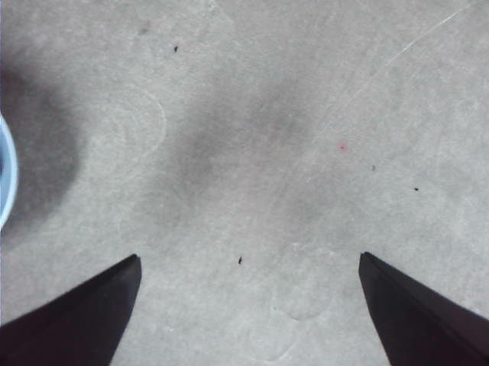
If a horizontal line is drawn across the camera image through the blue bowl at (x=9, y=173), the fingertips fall below it.
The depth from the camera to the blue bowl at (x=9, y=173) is 7 inches.
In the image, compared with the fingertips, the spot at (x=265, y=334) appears lower.
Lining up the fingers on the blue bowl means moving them 5 inches left and 1 inch up.
